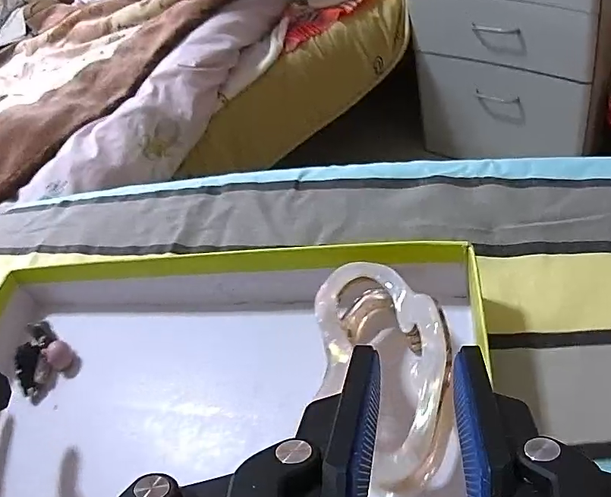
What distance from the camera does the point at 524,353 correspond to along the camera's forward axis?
6.83 inches

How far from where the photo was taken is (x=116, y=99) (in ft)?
2.170

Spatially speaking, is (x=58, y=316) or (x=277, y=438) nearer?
(x=277, y=438)

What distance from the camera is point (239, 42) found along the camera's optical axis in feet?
2.341

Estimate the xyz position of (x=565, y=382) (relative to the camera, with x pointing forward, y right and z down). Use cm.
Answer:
(15.8, 10.0, 5.4)

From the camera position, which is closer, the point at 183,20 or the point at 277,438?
the point at 277,438

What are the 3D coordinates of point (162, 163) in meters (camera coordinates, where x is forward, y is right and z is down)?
(0.605, -0.197, -0.112)

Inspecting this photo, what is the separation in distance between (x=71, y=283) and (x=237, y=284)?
109 mm

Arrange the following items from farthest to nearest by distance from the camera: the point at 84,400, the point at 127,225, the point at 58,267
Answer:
the point at 127,225 → the point at 58,267 → the point at 84,400

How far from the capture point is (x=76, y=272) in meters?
0.244

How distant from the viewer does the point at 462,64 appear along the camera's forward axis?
84.9 centimetres

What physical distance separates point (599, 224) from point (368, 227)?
123 mm

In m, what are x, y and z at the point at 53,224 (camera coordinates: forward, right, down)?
(0.342, -0.208, -0.018)

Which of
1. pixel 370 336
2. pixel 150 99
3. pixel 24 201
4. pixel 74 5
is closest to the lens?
pixel 370 336

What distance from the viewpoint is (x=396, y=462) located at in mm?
131

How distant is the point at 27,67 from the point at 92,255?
1.130 metres

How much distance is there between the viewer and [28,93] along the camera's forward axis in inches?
33.38

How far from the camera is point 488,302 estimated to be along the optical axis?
0.195 m

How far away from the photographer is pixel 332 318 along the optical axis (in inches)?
6.64

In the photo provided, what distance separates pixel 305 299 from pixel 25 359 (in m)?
0.169

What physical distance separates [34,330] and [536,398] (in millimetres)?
257

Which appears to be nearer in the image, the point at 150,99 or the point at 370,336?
the point at 370,336

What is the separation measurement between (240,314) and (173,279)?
0.128ft
